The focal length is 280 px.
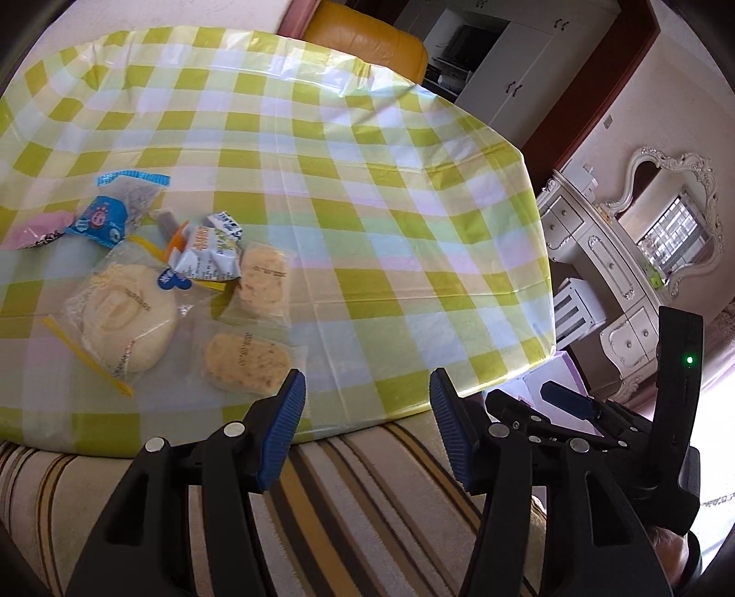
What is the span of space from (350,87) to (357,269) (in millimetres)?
462

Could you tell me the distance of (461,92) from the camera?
1.930 m

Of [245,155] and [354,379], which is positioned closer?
[354,379]

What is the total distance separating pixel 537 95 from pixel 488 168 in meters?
1.713

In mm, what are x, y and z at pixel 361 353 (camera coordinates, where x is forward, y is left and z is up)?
(220, 6, -37)

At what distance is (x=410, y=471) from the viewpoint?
0.150m

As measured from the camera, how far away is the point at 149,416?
0.123 meters

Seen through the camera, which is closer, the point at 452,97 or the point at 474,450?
the point at 474,450

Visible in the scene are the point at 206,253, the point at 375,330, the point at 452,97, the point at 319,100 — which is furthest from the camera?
the point at 452,97

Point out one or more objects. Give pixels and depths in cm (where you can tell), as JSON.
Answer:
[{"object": "mirror", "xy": [677, 227]}, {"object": "orange armchair", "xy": [362, 41]}, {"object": "oval biscuit pack", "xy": [248, 362], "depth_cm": 16.0}, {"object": "green-checked tablecloth", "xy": [391, 229], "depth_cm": 34.3}]

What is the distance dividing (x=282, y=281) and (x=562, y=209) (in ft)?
4.955

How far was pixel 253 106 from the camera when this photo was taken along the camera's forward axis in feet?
1.186

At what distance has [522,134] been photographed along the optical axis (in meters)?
1.438

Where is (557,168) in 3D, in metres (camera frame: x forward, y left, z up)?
(1.206, -1.071, 0.778)

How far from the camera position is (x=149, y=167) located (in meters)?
0.229

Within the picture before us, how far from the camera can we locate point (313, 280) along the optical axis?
24.1 cm

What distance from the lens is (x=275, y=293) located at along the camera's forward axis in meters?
0.200

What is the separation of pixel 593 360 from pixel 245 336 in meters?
1.999
